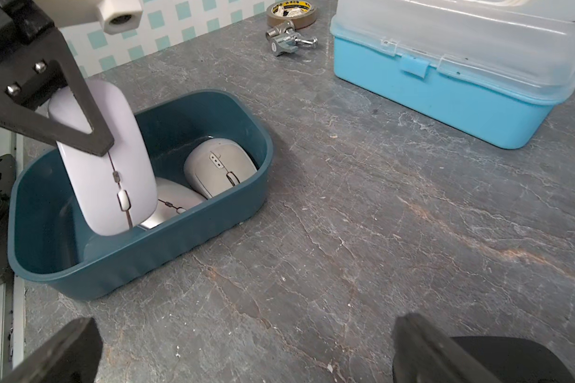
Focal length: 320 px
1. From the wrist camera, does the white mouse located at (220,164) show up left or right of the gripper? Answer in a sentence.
Relative to the gripper, the white mouse located at (220,164) is on the left.
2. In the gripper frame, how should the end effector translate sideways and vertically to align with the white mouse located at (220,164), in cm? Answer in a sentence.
Move the gripper 3.0 cm to the left and 6.0 cm down.
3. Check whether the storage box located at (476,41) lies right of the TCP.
yes
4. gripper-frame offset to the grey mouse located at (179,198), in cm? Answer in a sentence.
You'd move 7.1 cm to the left, 8.6 cm down and 21.2 cm forward.
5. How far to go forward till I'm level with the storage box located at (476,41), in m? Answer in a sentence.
The approach depth from the fingertips to the storage box located at (476,41) is about 0.273 m.
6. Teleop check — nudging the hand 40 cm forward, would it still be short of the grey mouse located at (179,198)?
no
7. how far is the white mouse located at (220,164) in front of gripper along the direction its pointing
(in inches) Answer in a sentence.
Measured along the approach axis, the fingertips are short of the white mouse located at (220,164) by 9.1 in.
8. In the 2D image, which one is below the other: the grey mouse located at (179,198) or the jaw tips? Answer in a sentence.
In the 2D image, the jaw tips are below the grey mouse located at (179,198).
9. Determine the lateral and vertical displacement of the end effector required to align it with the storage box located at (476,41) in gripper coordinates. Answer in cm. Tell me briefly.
You'd move 22.8 cm to the right and 4.9 cm up.
